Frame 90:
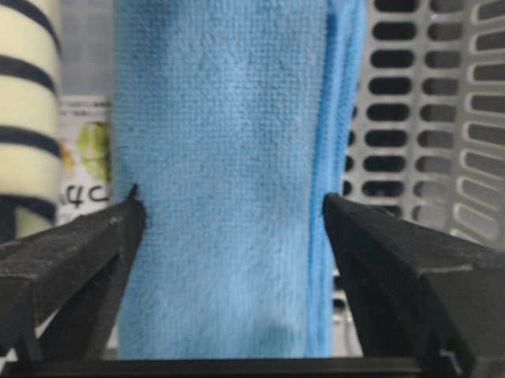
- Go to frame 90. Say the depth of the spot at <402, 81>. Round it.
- Approx. 25 cm.
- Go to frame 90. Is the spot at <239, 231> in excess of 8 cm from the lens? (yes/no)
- Yes.
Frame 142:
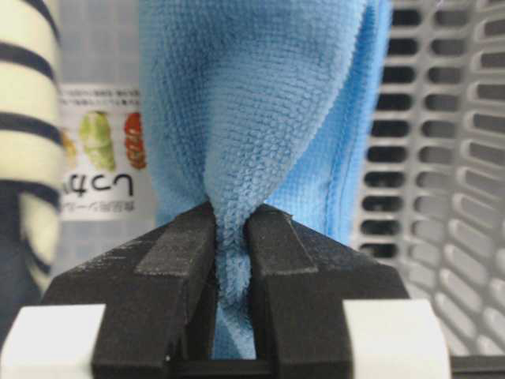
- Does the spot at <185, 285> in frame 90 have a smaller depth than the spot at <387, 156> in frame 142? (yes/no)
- Yes.
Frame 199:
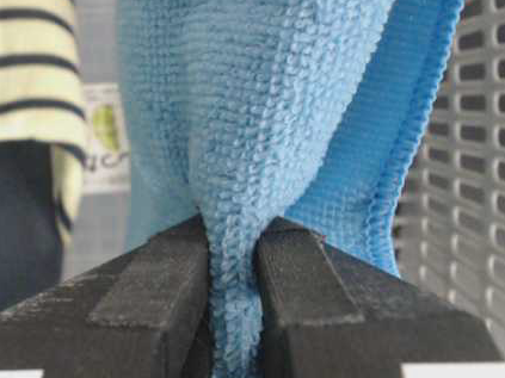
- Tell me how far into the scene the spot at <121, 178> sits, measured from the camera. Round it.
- Approx. 39 cm.
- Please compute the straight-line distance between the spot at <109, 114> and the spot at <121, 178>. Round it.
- Approx. 3 cm.
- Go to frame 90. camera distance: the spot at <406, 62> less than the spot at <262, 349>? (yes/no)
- No.
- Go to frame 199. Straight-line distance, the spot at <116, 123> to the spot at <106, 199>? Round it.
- Approx. 4 cm.
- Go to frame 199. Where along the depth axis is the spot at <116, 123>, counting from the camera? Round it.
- Approx. 39 cm.
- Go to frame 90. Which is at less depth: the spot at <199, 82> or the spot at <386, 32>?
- The spot at <199, 82>.
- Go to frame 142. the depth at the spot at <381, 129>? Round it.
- Approx. 26 cm.
